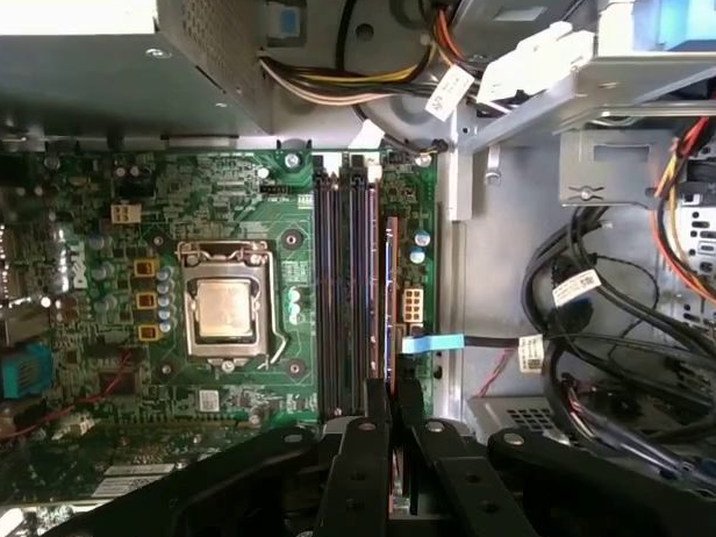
**From where this photo was taken, how far away is pixel [589, 470]?
(a) 94 mm
(b) 139 mm**
a

**does the camera sit more than 100 mm from pixel [308, 222]
(a) No
(b) Yes**
b

**Say the depth of pixel [30, 412].
(a) 476 mm
(b) 258 mm**
b

**Pixel [599, 99] or pixel [419, 366], which one's closer?
(a) pixel [599, 99]
(b) pixel [419, 366]**
a

**Pixel [389, 141] — depth?
(a) 249 mm
(b) 114 mm**
a

**Please determine how far apart pixel [589, 470] and pixel [308, 222] are.
(a) 192 mm
(b) 627 mm
(c) 106 mm
(d) 347 mm**
a

